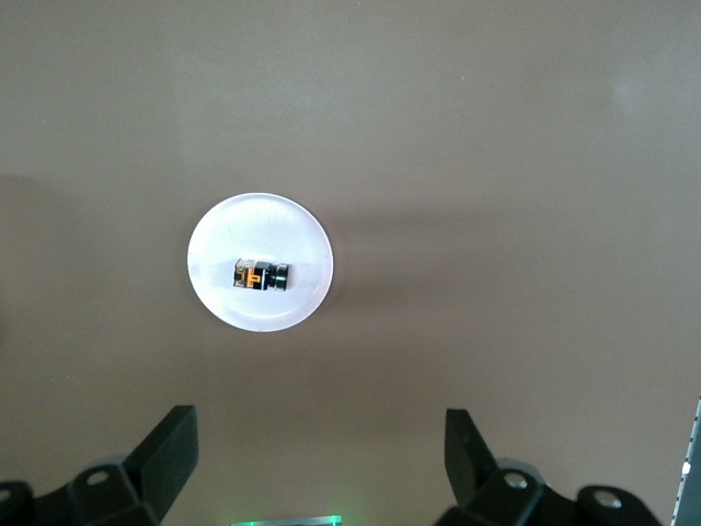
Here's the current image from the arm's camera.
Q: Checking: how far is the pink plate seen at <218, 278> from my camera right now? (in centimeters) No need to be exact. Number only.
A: 56
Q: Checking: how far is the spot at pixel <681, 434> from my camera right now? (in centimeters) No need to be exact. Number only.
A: 67
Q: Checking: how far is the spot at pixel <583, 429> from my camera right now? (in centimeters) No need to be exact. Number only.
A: 66
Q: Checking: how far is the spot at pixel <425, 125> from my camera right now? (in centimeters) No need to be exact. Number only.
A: 53
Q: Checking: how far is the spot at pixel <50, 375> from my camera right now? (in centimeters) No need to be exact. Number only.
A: 59
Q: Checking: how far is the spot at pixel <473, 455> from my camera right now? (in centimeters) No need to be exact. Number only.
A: 12
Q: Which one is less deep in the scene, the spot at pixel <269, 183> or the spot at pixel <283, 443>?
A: spot at pixel <269, 183>
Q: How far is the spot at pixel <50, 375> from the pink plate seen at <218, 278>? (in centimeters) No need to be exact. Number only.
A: 28
